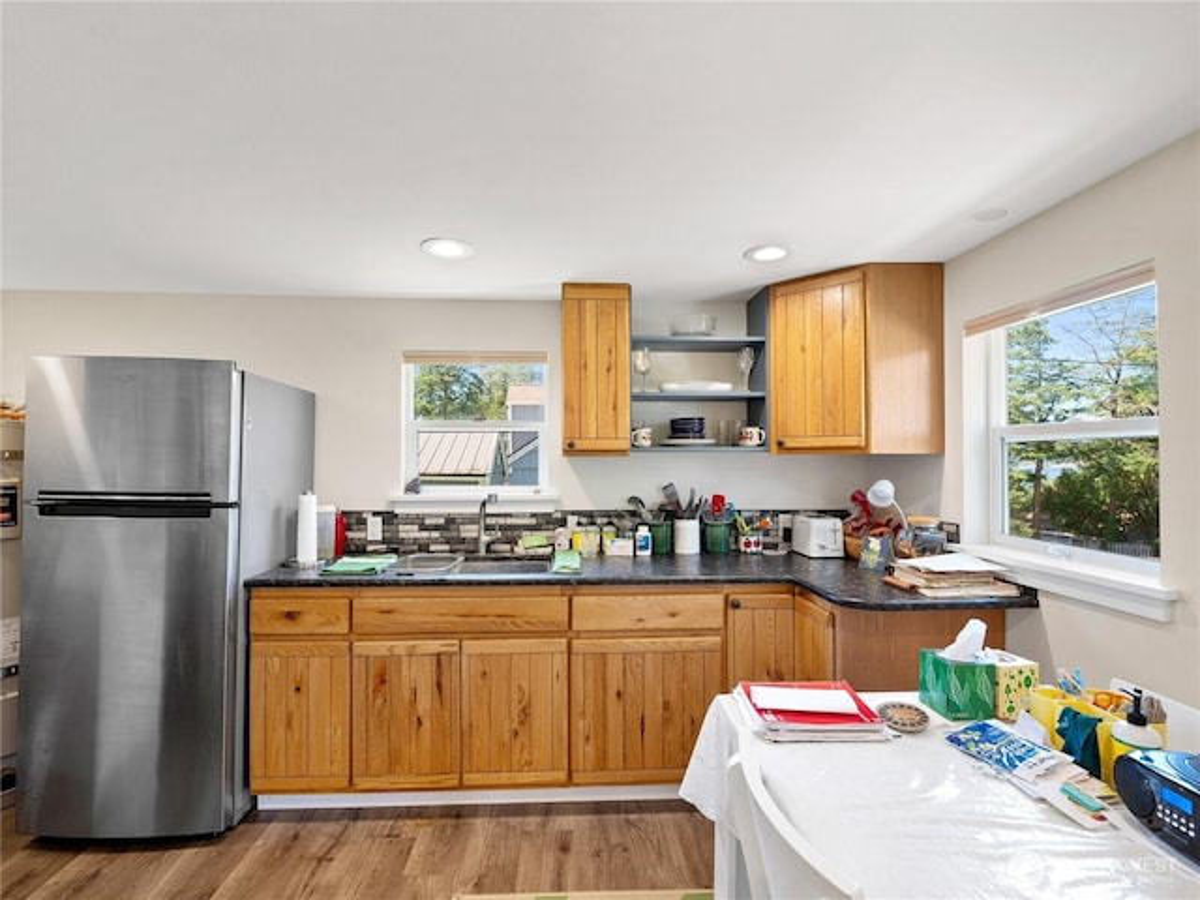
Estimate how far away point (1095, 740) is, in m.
1.093
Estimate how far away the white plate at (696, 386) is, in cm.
267.8
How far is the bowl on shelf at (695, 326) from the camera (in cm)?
270.5
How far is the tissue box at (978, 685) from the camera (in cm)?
123.5
